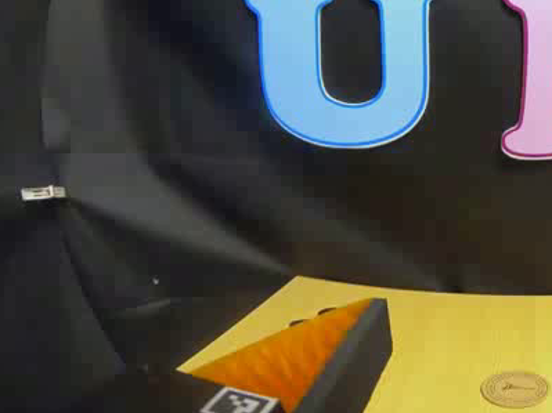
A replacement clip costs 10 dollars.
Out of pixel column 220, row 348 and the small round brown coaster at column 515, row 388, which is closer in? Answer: small round brown coaster at column 515, row 388
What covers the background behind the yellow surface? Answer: A dark, wrinkled sheet of material hangs behind it.
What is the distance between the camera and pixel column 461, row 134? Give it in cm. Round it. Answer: 62
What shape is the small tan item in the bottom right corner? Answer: Round, like a flat disc.
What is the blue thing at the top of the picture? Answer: It is a large light blue letter, which looks like a U.
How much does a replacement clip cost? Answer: 10 dollars.
